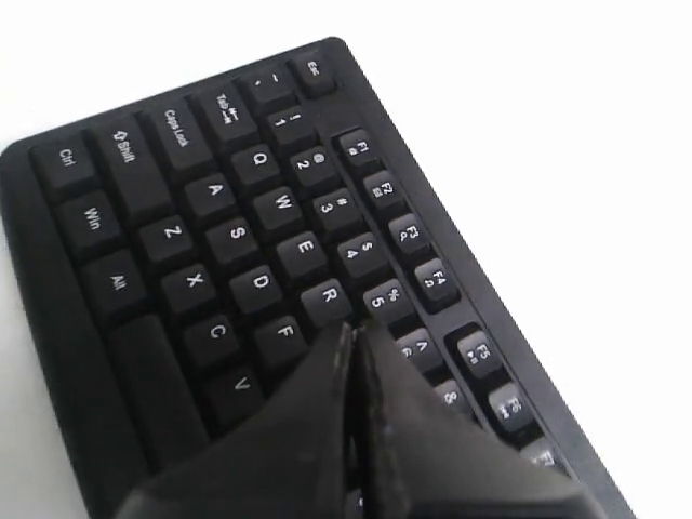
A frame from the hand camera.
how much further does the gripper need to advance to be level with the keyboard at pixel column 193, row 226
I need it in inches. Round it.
3 in
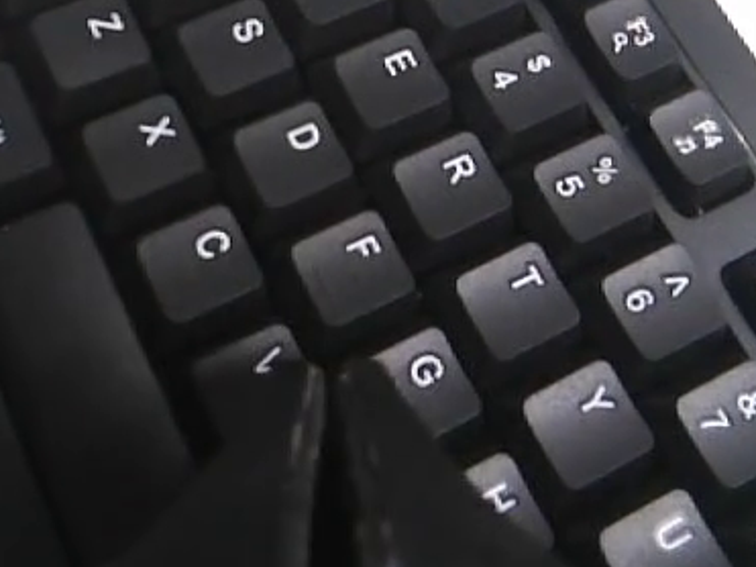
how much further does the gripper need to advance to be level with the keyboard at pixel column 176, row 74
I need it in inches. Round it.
2 in
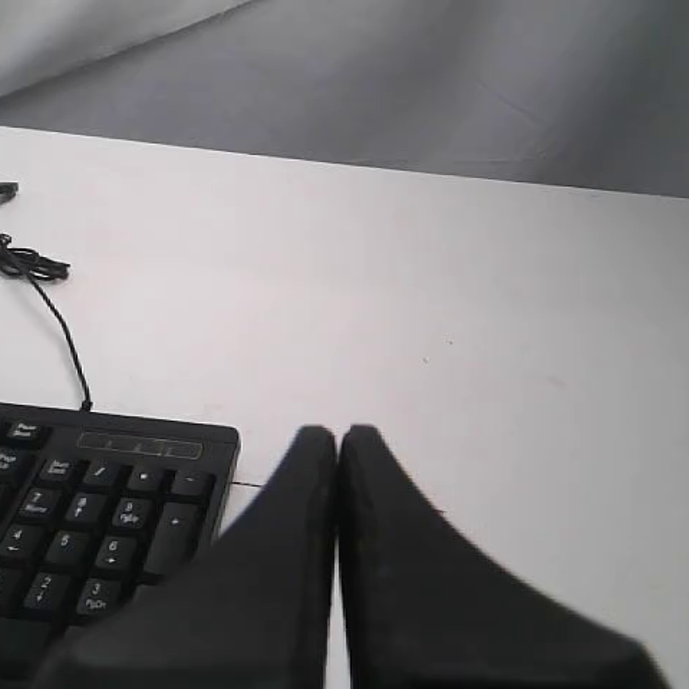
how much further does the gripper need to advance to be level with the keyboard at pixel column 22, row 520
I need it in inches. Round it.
6 in
